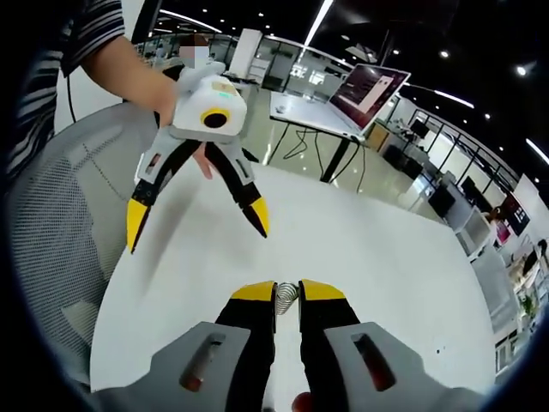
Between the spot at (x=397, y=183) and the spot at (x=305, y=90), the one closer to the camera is the spot at (x=397, y=183).
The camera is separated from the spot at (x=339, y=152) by 0.7 m.
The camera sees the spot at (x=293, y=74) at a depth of 4.1 m.
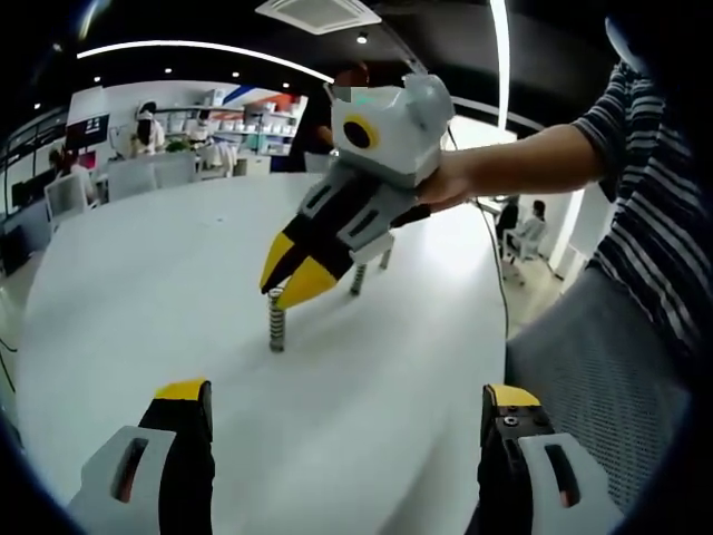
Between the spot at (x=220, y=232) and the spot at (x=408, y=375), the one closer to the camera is the spot at (x=408, y=375).
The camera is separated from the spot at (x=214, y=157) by 2.1 m.
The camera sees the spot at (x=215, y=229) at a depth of 0.4 m.
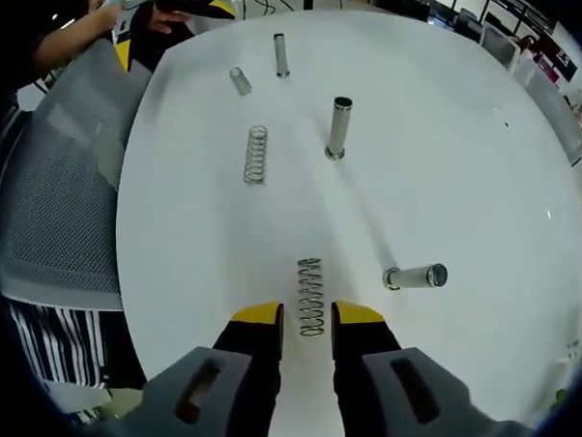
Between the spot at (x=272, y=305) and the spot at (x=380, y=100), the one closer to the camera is the spot at (x=272, y=305).
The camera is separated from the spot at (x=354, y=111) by 0.2 m.
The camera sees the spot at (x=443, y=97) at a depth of 0.2 m.
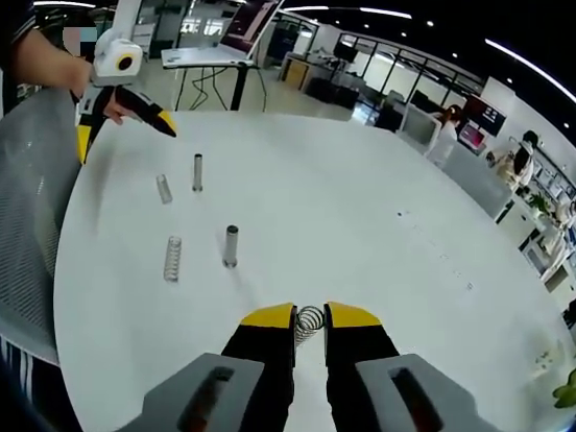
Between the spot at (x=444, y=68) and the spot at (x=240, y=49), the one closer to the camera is the spot at (x=240, y=49).
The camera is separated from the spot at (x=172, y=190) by 0.3 m.
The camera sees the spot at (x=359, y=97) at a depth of 4.6 m.
